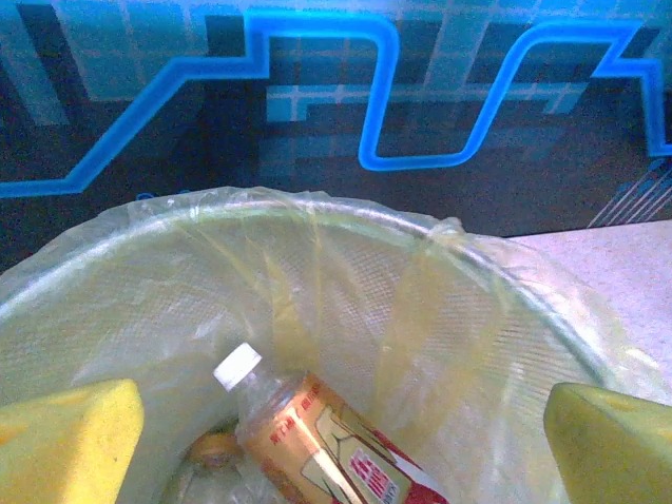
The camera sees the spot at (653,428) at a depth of 7 cm.
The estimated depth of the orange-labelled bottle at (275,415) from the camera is 25 cm.
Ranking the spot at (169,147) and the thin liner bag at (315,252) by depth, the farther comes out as the spot at (169,147).
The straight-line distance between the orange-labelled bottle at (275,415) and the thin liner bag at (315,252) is 11 cm.
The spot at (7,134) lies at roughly 30 cm from the camera.
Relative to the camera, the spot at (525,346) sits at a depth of 18 cm.
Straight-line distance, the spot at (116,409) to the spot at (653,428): 10 cm.
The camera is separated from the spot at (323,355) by 30 cm.
